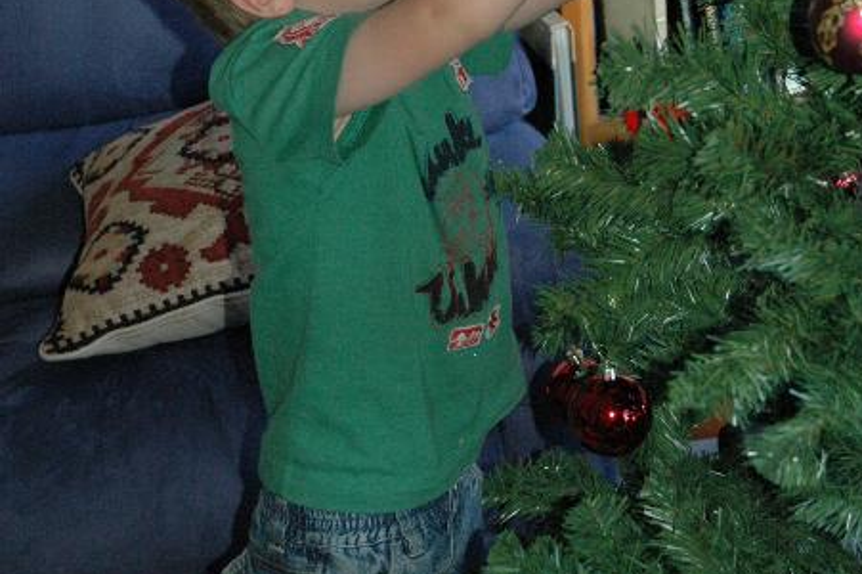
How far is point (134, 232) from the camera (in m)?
1.70
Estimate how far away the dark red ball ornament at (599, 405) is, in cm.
102.5
